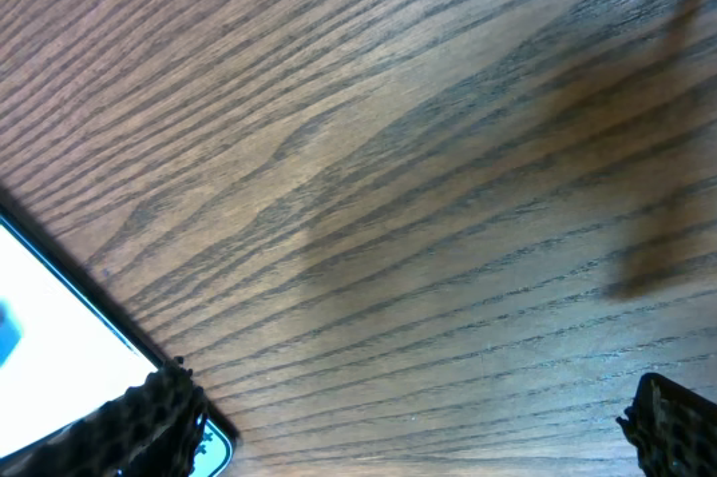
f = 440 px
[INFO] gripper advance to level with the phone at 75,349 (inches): 2.8
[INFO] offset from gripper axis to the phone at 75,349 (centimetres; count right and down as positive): [-14.6, 4.8]
